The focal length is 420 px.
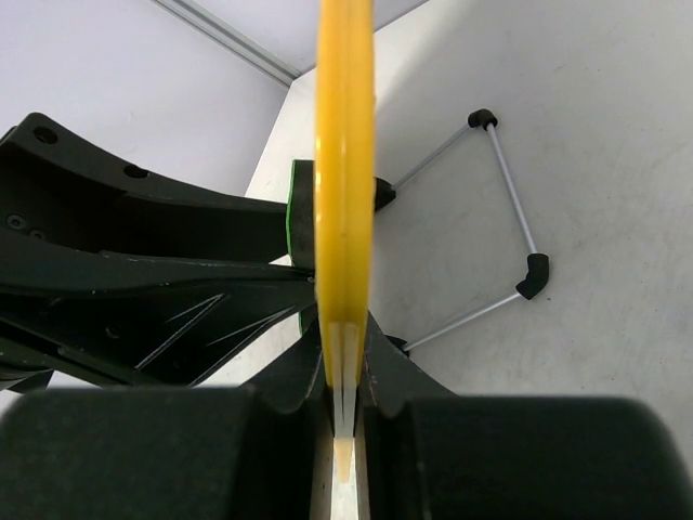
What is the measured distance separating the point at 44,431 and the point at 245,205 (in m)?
0.155

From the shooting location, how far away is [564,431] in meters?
0.031

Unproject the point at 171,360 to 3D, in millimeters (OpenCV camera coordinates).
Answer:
(-73, 39, 173)

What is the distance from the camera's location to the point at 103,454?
0.098 feet

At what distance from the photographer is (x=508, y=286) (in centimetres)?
24.2

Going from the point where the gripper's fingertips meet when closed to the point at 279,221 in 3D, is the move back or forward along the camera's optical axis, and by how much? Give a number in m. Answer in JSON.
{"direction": "forward", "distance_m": 0.035}

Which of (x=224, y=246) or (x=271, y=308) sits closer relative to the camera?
(x=271, y=308)

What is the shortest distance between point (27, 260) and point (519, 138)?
271 millimetres

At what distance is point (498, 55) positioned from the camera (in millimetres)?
324

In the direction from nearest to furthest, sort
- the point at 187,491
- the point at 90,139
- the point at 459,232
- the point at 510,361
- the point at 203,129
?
the point at 187,491 → the point at 510,361 → the point at 459,232 → the point at 90,139 → the point at 203,129

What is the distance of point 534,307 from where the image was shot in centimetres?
22.5

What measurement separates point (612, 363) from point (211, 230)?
0.609 ft

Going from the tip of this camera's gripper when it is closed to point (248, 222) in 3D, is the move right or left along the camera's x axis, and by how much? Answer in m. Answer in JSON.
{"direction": "left", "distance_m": 0.042}

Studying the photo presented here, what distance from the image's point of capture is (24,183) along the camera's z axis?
0.151 meters

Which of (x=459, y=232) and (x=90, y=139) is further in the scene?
(x=90, y=139)

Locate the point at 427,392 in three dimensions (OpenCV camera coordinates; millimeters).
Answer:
(14, 22, 74)

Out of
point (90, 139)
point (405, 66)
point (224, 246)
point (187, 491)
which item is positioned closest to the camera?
point (187, 491)

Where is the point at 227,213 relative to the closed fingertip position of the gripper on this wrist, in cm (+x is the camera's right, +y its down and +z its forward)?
(-4.9, -3.9, 2.8)

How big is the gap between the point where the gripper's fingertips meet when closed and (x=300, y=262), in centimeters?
2.6

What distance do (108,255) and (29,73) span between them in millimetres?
687

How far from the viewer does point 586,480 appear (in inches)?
1.12

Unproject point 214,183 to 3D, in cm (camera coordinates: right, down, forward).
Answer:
(-24.7, -15.3, 78.4)

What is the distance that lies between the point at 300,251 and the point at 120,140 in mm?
682

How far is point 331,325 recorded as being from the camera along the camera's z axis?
0.227 ft

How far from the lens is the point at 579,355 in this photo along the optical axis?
198mm

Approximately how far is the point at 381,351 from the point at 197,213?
0.112 m

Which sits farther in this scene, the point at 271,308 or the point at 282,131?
the point at 282,131
